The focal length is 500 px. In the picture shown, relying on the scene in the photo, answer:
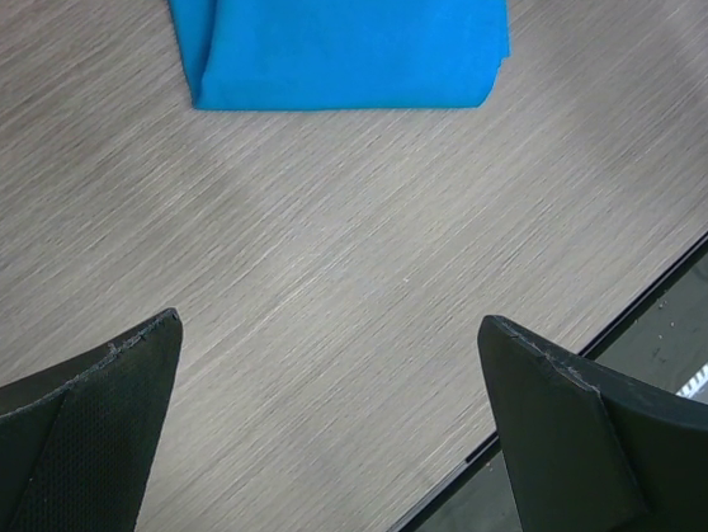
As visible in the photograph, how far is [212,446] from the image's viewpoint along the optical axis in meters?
0.367

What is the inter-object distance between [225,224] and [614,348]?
1.254 feet

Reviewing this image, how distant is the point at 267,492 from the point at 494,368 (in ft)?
1.023

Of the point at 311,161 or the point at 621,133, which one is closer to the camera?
the point at 311,161

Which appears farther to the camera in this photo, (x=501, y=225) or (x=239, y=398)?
(x=501, y=225)

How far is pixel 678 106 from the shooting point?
450 millimetres

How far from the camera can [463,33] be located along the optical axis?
33.6 centimetres

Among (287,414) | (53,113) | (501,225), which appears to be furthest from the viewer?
(501,225)

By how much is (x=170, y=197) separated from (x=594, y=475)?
11.77 inches

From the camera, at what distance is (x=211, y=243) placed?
1.109 feet

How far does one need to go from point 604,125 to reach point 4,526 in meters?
0.472

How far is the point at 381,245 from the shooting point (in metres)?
0.380

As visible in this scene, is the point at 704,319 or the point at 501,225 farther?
the point at 704,319

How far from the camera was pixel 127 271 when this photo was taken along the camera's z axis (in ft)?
1.062

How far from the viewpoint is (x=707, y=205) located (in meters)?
0.486

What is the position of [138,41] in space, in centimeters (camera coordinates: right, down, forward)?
(-13.2, -13.8, 29.9)

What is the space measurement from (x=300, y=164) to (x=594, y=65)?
0.264 metres

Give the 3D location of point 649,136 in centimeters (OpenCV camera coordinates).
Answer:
(26.4, -11.6, 44.5)

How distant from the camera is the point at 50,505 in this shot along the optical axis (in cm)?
8.0

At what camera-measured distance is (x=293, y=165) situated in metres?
0.346

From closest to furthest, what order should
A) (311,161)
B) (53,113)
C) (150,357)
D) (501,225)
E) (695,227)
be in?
1. (150,357)
2. (53,113)
3. (311,161)
4. (501,225)
5. (695,227)

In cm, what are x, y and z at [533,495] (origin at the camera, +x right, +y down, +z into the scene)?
(4.0, 5.1, 11.1)

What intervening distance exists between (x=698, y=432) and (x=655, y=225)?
0.476 m
